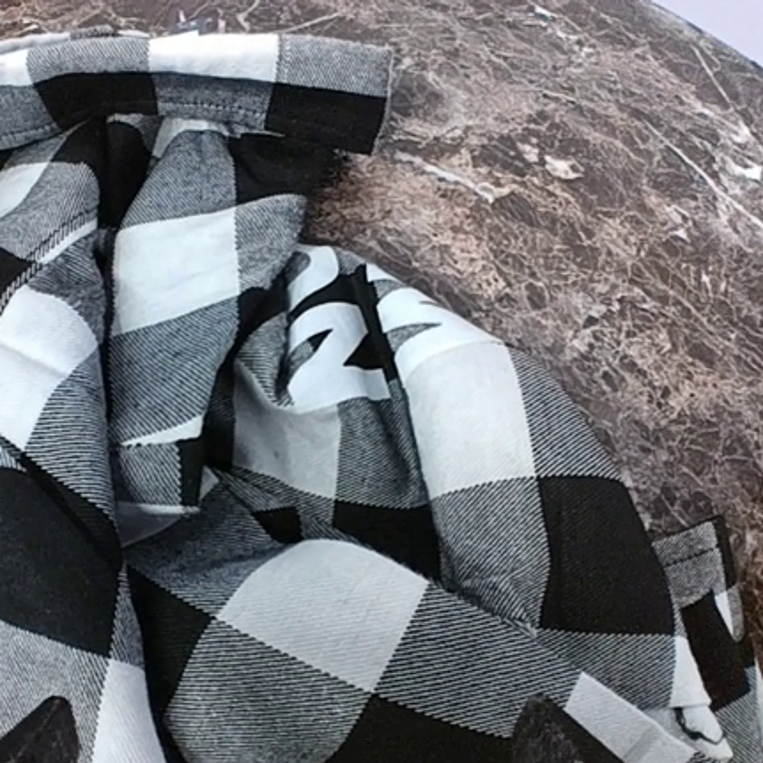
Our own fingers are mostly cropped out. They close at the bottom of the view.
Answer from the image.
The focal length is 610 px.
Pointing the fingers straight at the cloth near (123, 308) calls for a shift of 51 millimetres to the left and 44 millimetres up.
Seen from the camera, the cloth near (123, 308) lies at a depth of 173 millimetres.
